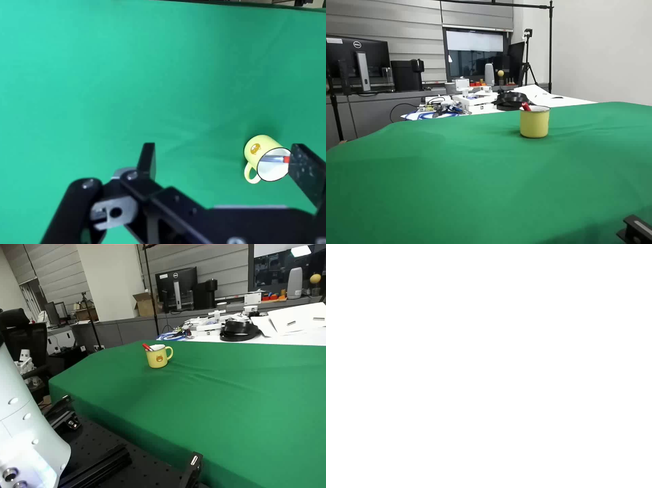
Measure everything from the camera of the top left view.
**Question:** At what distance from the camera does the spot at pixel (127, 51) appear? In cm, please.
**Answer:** 52.7 centimetres.

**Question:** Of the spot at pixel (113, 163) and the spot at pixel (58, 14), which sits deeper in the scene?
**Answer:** The spot at pixel (113, 163).

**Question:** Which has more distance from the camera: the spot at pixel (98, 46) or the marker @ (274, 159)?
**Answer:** The marker @ (274, 159).

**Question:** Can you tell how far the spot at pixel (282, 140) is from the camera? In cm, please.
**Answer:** 67.3 centimetres.

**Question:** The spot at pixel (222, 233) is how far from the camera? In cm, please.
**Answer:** 7.1 centimetres.

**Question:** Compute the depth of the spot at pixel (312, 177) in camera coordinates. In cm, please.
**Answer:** 12.9 centimetres.

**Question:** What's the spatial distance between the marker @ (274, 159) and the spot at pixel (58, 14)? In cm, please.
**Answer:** 57.1 centimetres.

